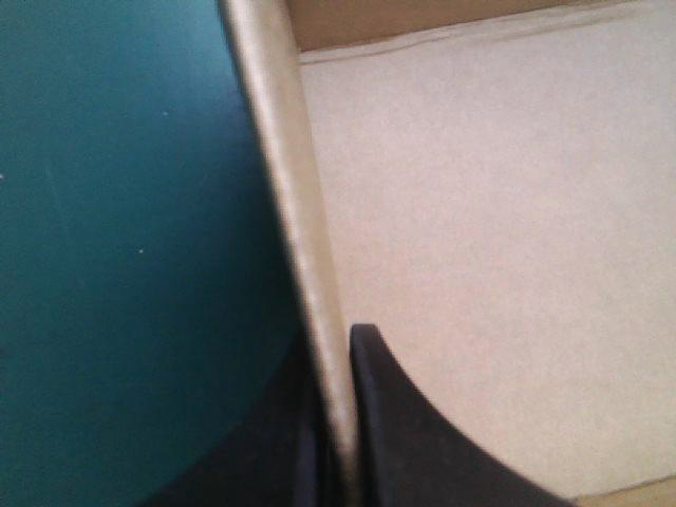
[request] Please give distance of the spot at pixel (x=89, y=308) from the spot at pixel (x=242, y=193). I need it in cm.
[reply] roughly 6.2 cm
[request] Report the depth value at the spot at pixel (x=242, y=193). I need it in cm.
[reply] The depth is 16.8 cm.
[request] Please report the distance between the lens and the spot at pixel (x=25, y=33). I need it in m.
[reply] Somewhere near 0.155 m.
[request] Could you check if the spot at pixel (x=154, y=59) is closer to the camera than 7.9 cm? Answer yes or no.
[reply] No.
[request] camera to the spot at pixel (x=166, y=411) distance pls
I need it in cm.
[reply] Maybe 17.8 cm.
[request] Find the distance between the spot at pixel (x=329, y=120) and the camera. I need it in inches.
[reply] The camera is 6.4 in from the spot at pixel (x=329, y=120).
